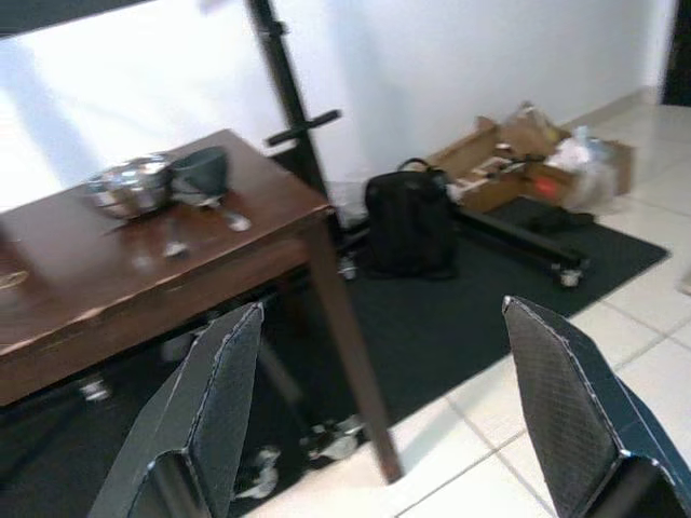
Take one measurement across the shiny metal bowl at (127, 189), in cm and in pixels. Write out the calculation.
Real size ≈ 12.1 cm
Edge pixels: (94, 203), (169, 174)
Size in pixels = √((169 − 94)² + (203 − 174)²) = 80 px
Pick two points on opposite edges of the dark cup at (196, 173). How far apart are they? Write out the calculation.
Real size ≈ 8.3 cm
Edge pixels: (172, 176), (227, 170)
Size in pixels = √((227 − 172)² + (176 − 170)²) = 55 px
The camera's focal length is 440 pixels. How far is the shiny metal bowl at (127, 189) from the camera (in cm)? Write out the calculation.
Distance = focal length × real size / size in pixels = 440 × 12.1 / 80 = 66.5 cm
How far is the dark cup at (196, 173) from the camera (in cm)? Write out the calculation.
Distance = focal length × real size / size in pixels = 440 × 8.3 / 55 = 66.4 cm
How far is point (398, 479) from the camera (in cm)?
89.3
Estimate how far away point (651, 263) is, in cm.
120.5
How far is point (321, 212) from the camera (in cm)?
56.8
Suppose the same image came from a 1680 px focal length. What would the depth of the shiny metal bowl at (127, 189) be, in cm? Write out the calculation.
Distance = focal length × real size / size in pixels = 1680 × 12.1 / 80 = 254.1 cm
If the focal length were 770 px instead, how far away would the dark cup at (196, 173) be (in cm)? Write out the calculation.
Distance = focal length × real size / size in pixels = 770 × 8.3 / 55 = 116.2 cm
